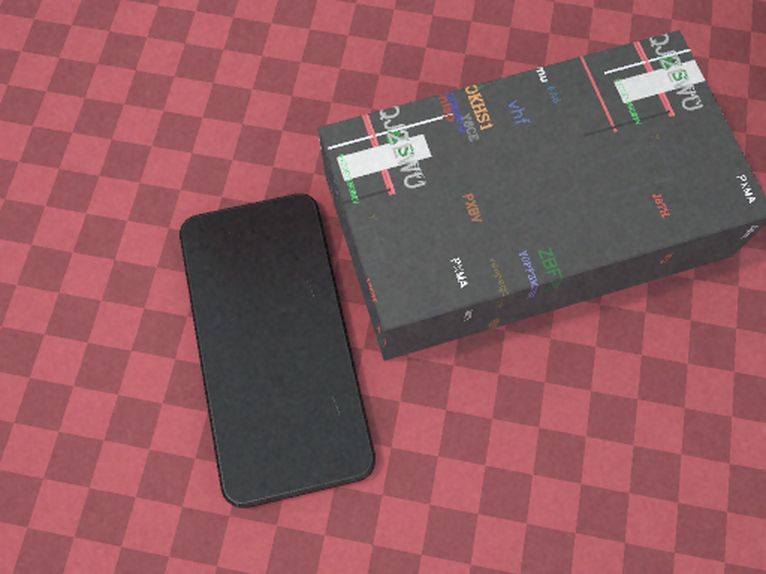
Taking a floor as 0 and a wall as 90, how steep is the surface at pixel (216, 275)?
around 0 degrees
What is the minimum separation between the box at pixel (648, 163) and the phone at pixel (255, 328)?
around 8 mm
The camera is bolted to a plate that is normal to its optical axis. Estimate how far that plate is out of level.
around 20 degrees
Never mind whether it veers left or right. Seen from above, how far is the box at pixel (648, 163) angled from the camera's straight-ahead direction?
around 74 degrees
